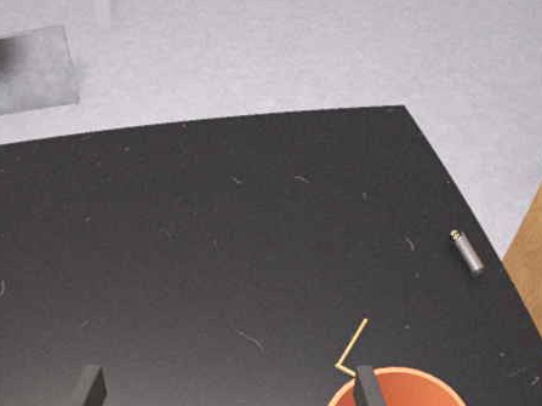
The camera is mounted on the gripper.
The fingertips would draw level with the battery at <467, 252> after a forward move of 26.8cm.
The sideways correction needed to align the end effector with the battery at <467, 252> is 20.9cm to the right.
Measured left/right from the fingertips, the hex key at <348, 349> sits 8.4cm to the right.
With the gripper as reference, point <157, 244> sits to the left.
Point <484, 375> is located 29.0cm from the end effector's fingertips.
